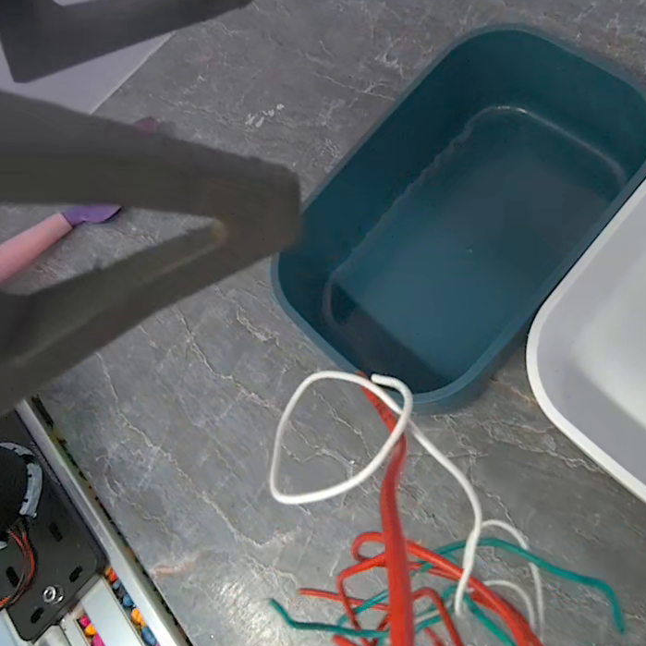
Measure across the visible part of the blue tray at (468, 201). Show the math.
Actual size ~ 25.5 cm
Edge pixels: (341, 364), (581, 52)
Size in the image = sqrt((581 - 341)**2 + (364 - 52)**2) = 394 px
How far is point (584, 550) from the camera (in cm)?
36.0
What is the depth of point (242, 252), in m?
0.130
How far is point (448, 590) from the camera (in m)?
0.368
